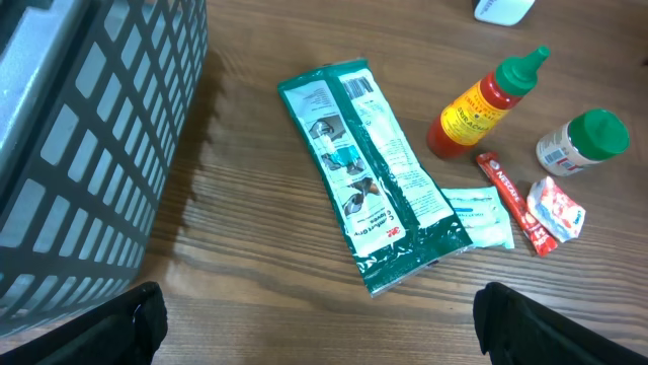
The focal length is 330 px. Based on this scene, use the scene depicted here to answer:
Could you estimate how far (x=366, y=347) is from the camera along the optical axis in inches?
14.00

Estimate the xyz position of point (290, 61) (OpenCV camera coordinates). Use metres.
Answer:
(-0.051, -0.174, 0.471)

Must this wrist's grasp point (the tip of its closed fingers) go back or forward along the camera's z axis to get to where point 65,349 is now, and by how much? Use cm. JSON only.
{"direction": "back", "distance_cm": 3.4}

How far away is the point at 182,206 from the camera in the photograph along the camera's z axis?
374mm

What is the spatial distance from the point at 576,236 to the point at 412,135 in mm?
249

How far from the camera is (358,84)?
0.458 meters

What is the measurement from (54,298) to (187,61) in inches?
9.50

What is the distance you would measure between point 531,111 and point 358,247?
37.4cm

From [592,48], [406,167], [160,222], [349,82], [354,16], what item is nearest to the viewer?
[160,222]

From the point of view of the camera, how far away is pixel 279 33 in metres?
0.486

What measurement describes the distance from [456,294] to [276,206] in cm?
24.0

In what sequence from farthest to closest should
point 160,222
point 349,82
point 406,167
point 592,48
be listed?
point 592,48 > point 349,82 > point 406,167 > point 160,222

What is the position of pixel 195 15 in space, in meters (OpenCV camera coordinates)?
(-0.130, -0.168, 0.328)

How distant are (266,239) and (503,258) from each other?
30.2cm

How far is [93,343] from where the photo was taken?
6.8 centimetres

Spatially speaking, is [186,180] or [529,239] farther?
[529,239]

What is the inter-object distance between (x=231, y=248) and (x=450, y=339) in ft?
0.884

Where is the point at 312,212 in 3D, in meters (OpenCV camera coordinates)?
(-0.016, 0.035, 0.397)

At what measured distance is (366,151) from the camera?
1.364 ft

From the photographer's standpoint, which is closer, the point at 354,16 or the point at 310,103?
the point at 310,103

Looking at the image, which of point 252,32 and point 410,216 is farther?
point 252,32

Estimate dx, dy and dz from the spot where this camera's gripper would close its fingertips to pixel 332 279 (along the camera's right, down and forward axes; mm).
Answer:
(9, 76, 279)

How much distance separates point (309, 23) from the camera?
1.647 ft

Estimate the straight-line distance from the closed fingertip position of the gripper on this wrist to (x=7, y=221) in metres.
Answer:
0.141

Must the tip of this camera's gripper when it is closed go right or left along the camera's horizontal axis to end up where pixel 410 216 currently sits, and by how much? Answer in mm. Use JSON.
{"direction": "right", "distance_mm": 100}

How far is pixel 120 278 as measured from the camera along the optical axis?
285 millimetres

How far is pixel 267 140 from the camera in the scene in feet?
1.379
